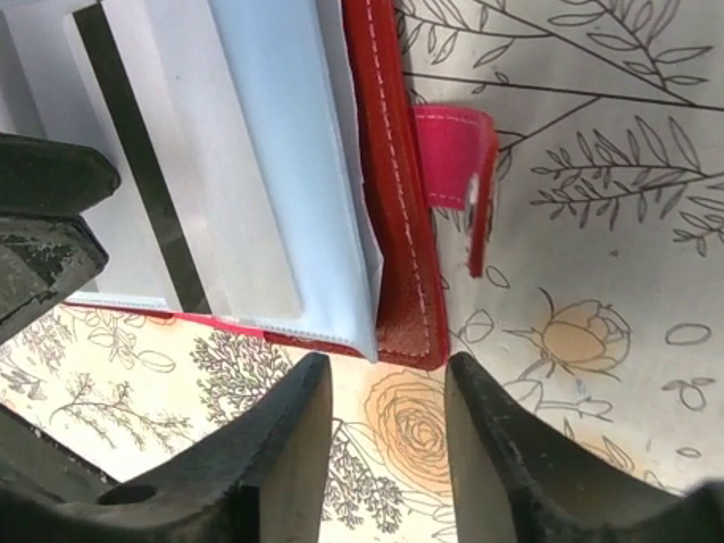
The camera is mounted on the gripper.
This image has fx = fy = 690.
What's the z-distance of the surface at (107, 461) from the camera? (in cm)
Estimated at 30 cm.
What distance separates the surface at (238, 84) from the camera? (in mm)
I'd say 159 mm.
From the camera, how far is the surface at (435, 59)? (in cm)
Looks like 14 cm.
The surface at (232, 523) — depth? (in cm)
Somewhere near 7 cm.
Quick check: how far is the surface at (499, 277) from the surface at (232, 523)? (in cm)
Approximately 9 cm.
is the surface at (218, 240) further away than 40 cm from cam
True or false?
false
